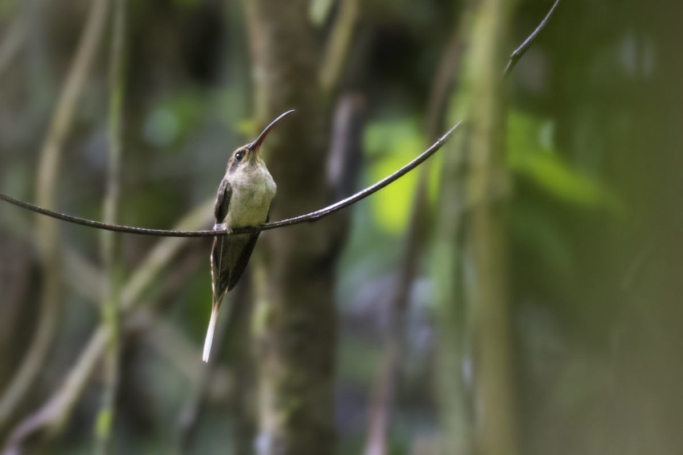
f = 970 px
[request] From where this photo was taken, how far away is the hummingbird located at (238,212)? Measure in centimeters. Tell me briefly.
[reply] Measured from the camera, the hummingbird located at (238,212) is 55.8 cm away.
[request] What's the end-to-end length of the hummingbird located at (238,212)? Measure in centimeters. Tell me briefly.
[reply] In real life, the hummingbird located at (238,212) is about 15.0 cm long.
